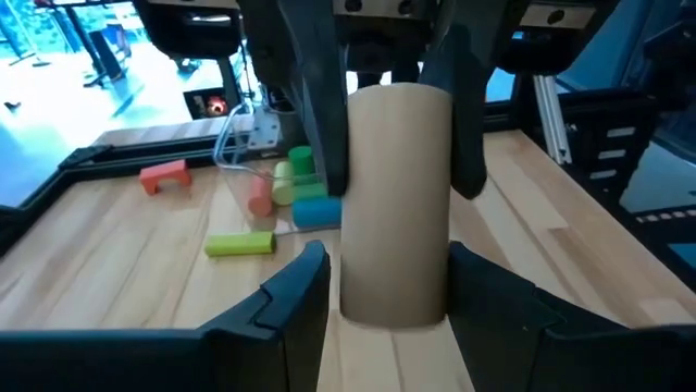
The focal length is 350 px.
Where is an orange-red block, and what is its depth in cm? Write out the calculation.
Position in the image: (172, 170)
Endpoints: (141, 183), (187, 171)
Size in the image = sqrt((187 - 141)^2 + (183 - 171)^2) = 48 px
Physical size ≈ 6.5 cm
Distance = focal length * physical size / size in the image = 350 * 6.5 / 48 = 47.4 cm
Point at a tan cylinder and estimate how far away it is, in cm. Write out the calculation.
Position in the image: (395, 235)
Endpoints: (391, 327), (400, 84)
Size in the image = sqrt((400 - 391)^2 + (327 - 84)^2) = 243 px
Physical size ≈ 5.9 cm
Distance = focal length * physical size / size in the image = 350 * 5.9 / 243 = 8.5 cm
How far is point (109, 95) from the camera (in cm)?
344.9
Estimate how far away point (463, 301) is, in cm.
8.7
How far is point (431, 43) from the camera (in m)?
0.147
